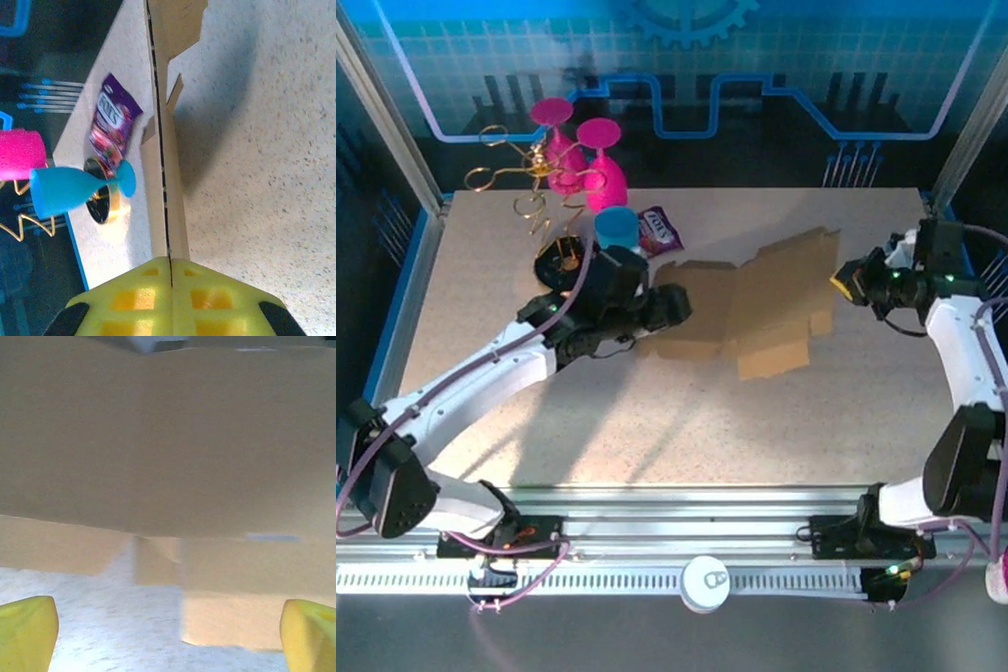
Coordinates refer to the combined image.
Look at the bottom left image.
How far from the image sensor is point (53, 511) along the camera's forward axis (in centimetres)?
23.9

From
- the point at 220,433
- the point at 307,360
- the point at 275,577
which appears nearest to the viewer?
the point at 275,577

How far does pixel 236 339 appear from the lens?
12.75 inches

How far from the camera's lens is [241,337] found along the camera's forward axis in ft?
1.066

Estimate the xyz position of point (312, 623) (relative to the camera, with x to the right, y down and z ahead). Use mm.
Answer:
(34, 28, 76)

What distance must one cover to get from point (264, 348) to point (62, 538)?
25.7 cm

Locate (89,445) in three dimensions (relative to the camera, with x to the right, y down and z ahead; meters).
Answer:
(-0.066, -0.049, 0.268)

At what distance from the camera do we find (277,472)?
264mm

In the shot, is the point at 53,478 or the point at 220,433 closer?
the point at 53,478

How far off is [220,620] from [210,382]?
8.24 inches

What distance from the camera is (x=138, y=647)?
0.340 m

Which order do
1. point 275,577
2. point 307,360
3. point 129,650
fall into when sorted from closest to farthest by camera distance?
point 275,577
point 307,360
point 129,650

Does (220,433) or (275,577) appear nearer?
(275,577)

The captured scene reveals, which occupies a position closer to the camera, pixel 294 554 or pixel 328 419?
pixel 294 554

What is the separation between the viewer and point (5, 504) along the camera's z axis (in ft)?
0.765

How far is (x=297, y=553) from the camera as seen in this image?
9.61 inches

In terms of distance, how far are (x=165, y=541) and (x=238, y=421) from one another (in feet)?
0.406

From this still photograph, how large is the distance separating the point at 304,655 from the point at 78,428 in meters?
0.244

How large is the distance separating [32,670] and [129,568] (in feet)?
0.882

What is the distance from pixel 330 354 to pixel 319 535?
18.4 centimetres

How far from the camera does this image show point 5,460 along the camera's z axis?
249 millimetres

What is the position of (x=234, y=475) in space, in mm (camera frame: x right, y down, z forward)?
(55, -24, 265)

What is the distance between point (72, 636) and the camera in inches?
11.86
